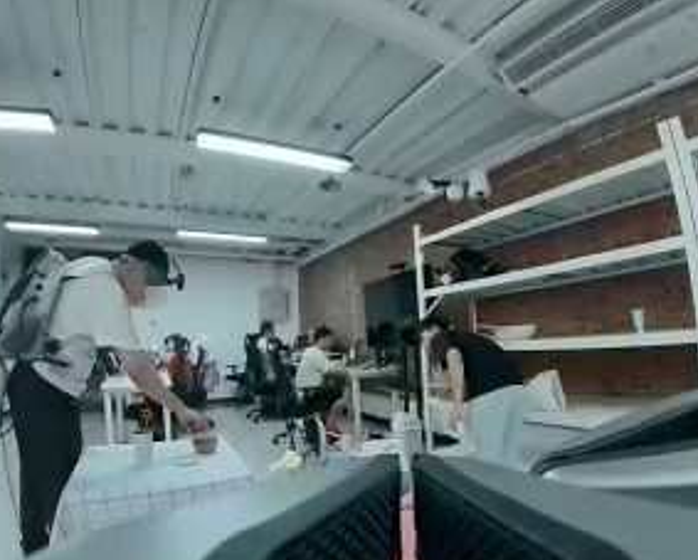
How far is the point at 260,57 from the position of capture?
221.7cm

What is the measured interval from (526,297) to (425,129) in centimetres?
169.7

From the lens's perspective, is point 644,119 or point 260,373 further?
point 260,373

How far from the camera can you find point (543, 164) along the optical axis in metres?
2.587

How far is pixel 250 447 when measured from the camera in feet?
12.680

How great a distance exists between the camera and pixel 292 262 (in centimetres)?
641.1

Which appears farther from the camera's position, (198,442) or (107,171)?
(107,171)

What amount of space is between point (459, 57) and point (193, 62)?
5.605ft

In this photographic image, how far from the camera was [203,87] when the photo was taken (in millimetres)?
2483

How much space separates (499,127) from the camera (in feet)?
9.579

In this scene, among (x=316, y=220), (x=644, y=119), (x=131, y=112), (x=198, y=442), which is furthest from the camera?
(x=316, y=220)

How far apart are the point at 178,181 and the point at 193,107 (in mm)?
1520

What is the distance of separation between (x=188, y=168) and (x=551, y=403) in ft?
12.692

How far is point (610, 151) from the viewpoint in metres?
2.086

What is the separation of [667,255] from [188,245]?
5876mm

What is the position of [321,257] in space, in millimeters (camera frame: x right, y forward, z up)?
(-444, 6038, 358)

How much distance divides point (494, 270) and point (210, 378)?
12.484 ft

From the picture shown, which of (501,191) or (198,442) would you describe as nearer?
(198,442)

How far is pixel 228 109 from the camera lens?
2780 mm

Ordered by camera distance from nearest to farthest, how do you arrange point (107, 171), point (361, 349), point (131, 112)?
1. point (131, 112)
2. point (107, 171)
3. point (361, 349)

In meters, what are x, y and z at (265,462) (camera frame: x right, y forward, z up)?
(-0.830, 3.385, -1.740)

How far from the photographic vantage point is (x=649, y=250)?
1.370 meters

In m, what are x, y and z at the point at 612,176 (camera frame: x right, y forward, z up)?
(1.331, 1.569, 0.533)
